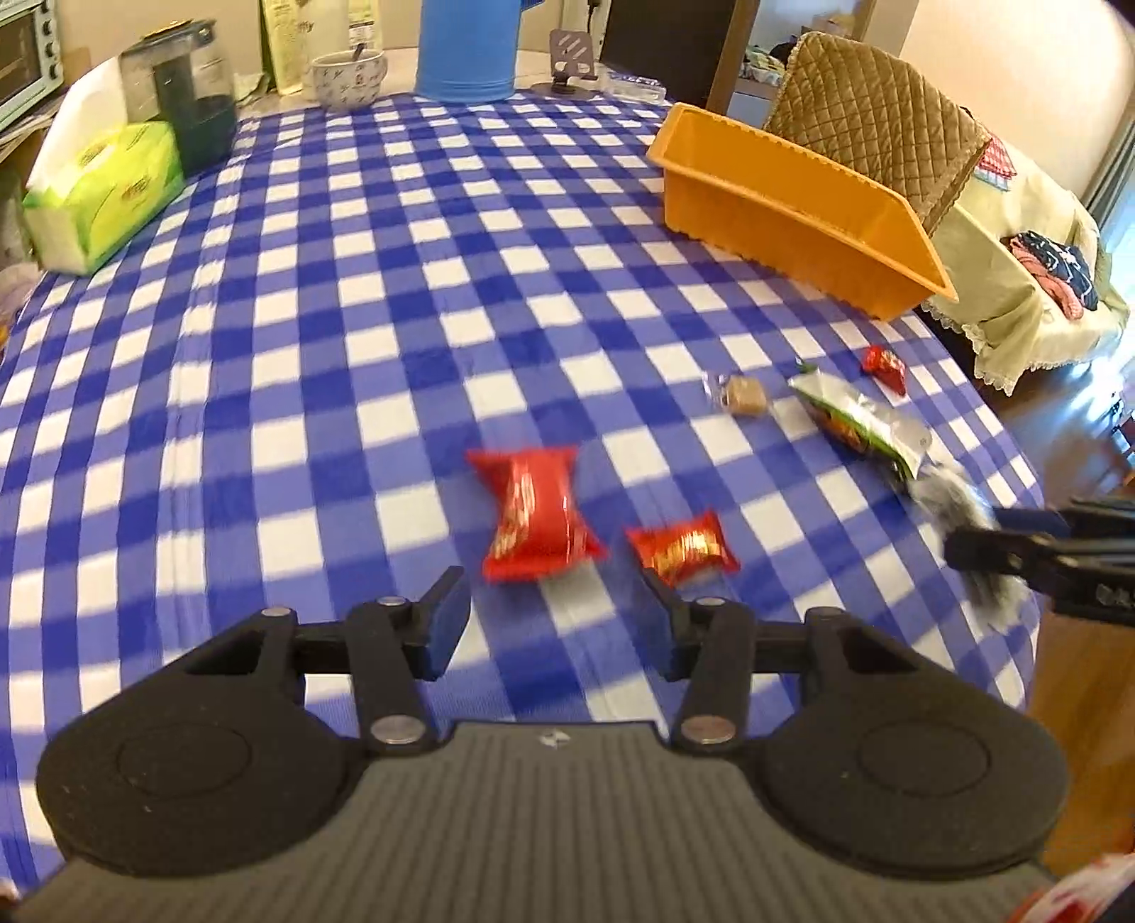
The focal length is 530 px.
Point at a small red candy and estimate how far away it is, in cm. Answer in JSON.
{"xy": [683, 547], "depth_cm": 21.3}
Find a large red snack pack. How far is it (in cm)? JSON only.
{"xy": [534, 522], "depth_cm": 20.1}
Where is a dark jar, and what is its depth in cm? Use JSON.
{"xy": [181, 104], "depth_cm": 33.8}
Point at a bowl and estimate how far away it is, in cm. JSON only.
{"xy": [348, 79], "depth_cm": 46.2}
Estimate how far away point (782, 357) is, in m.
0.327
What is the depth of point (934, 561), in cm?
24.8
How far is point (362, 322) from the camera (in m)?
0.291
